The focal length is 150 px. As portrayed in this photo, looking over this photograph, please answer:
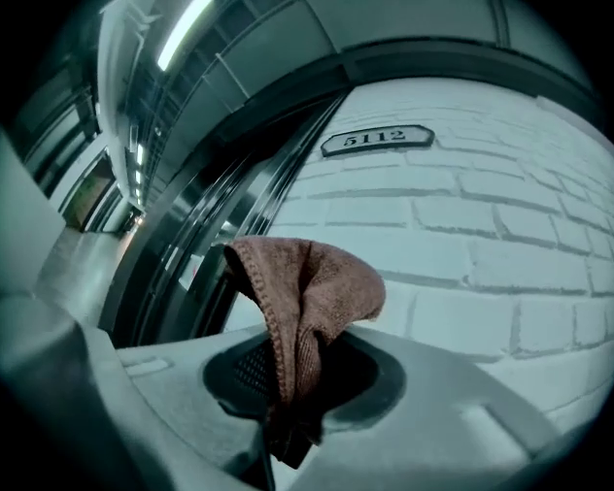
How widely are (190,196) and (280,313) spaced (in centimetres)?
227.1

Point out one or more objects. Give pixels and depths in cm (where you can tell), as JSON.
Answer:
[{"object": "cloth", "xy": [308, 290]}, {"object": "room number plate", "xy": [376, 141], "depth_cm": 26.9}]

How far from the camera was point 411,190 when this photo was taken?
0.183m

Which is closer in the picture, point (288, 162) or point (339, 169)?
point (339, 169)

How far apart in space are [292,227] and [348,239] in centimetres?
9.9

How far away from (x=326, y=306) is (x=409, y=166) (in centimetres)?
27.3

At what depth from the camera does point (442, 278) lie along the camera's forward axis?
0.118 meters

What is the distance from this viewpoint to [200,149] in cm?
179.6

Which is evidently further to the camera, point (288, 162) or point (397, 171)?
point (288, 162)

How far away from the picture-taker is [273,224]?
27.3cm

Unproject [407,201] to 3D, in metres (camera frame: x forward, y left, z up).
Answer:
(0.178, -0.141, 0.062)

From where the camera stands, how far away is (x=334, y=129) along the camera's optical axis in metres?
0.411

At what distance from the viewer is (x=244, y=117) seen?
1.570 meters

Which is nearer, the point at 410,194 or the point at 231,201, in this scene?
the point at 410,194

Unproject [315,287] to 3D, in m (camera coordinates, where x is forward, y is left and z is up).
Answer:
(0.079, -0.005, -0.023)

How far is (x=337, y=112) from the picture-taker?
1.727 feet

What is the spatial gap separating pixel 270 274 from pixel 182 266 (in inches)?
44.20

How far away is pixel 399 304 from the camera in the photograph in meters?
0.127
